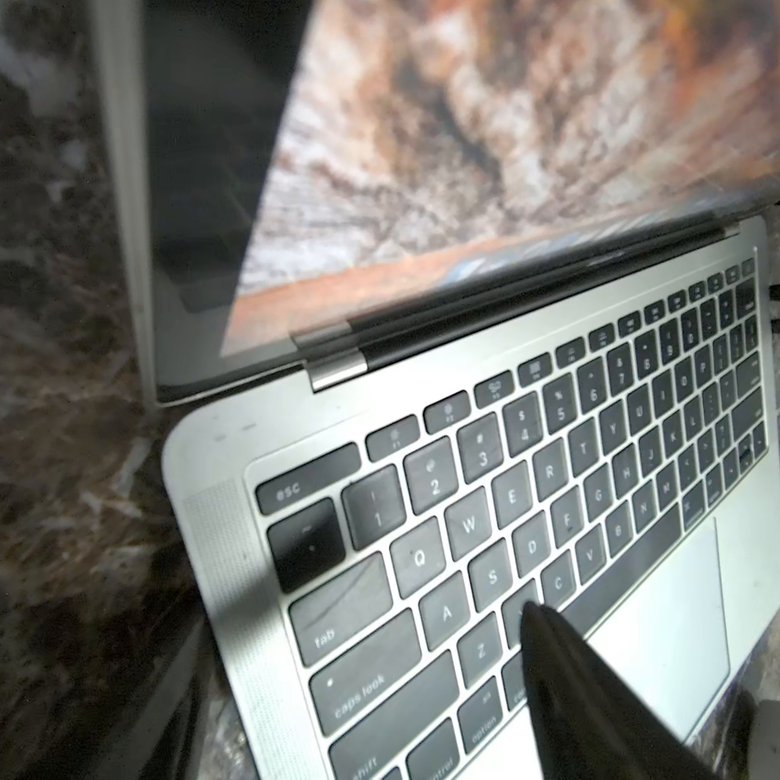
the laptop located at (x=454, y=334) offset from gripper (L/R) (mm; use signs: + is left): -25
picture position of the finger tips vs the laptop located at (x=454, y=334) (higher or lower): lower
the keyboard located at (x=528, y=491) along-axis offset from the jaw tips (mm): 48
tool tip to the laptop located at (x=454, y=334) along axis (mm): 54
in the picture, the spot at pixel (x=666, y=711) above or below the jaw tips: below
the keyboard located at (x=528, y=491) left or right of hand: right
